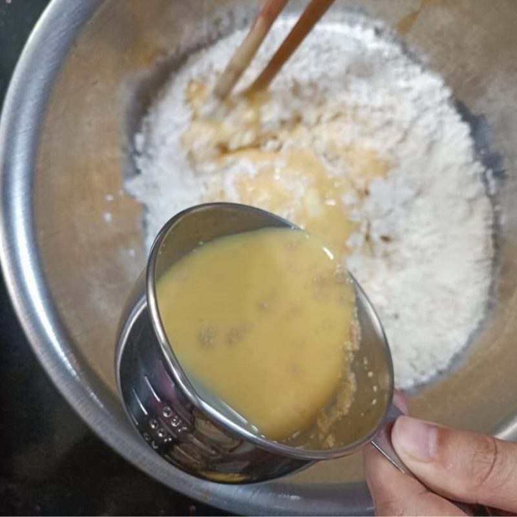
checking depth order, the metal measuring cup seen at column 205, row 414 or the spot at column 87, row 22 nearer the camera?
metal measuring cup seen at column 205, row 414
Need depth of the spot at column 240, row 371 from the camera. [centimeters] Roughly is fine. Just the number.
28
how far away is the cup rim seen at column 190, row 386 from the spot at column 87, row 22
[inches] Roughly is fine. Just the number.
5
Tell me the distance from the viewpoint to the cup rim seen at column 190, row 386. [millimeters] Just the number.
263
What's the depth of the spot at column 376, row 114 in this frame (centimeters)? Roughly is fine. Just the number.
39
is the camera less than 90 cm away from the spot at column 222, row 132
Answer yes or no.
yes
